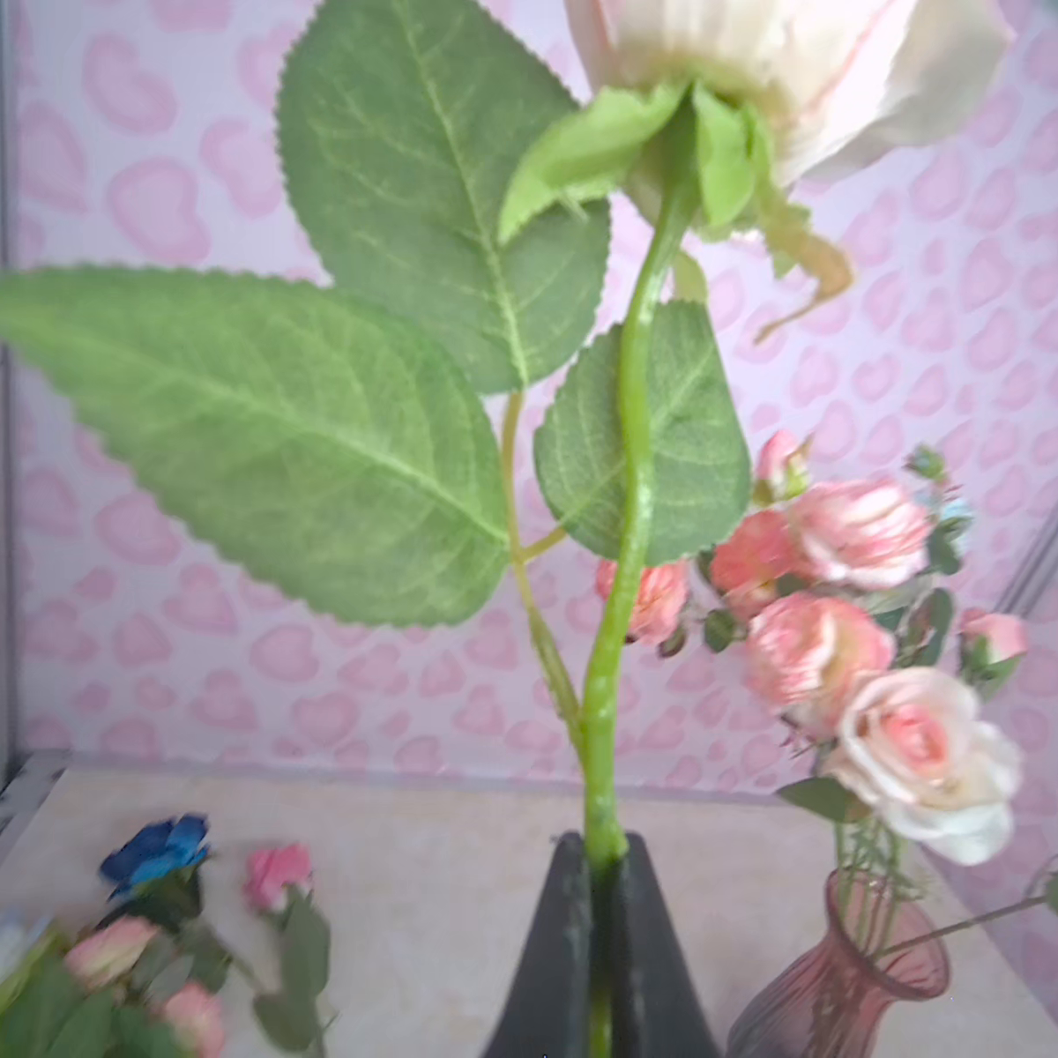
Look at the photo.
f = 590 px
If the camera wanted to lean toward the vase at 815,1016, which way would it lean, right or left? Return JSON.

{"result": "right"}

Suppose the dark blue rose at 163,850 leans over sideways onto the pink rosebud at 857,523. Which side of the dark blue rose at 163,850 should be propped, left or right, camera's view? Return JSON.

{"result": "right"}

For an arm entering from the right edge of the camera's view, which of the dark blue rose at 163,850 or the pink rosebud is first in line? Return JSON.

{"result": "the pink rosebud"}

